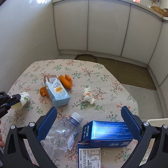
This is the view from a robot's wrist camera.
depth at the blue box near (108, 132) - 15.3 cm
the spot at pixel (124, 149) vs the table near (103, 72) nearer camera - the spot at pixel (124, 149)
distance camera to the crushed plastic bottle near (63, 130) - 19.7 cm
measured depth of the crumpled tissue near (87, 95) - 24.6 cm
